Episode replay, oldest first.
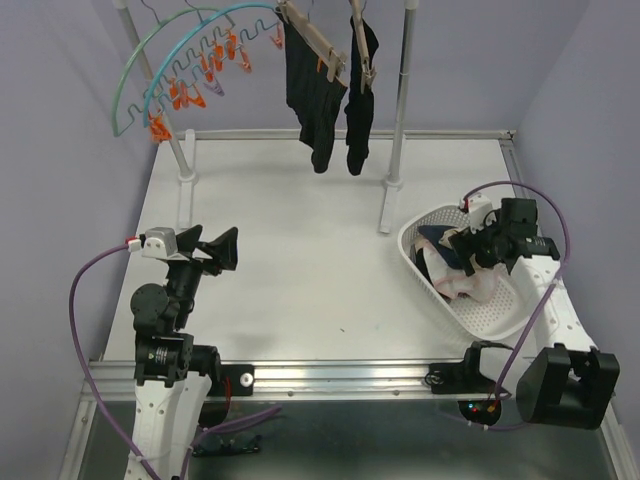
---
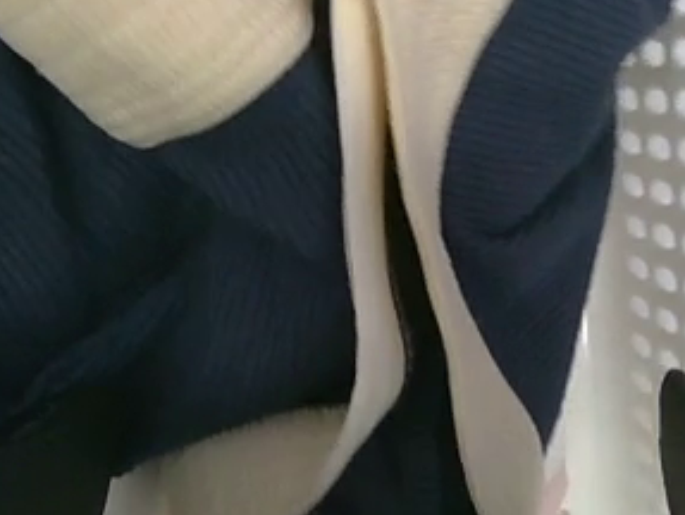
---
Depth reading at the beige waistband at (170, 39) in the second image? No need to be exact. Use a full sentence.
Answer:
The beige waistband at (170, 39) in the second image appears at a camera distance of 12 centimetres.
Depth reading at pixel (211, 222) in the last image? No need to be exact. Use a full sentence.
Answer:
The range from the camera to pixel (211, 222) in the last image is 14 centimetres.
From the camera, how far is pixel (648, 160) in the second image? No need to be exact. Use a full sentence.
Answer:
Pixel (648, 160) in the second image lies at roughly 23 centimetres from the camera.
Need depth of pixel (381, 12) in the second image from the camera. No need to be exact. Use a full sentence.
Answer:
Pixel (381, 12) in the second image has a depth from the camera of 13 centimetres.
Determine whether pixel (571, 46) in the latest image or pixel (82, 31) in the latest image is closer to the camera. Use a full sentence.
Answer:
Of the two, pixel (571, 46) in the latest image and pixel (82, 31) in the latest image, the one nearest the camera is pixel (82, 31) in the latest image.
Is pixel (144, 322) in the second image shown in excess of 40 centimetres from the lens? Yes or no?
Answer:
No
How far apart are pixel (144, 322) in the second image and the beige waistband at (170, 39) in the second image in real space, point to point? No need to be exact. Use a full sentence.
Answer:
As the crow flies, pixel (144, 322) in the second image to the beige waistband at (170, 39) in the second image is 5 centimetres.
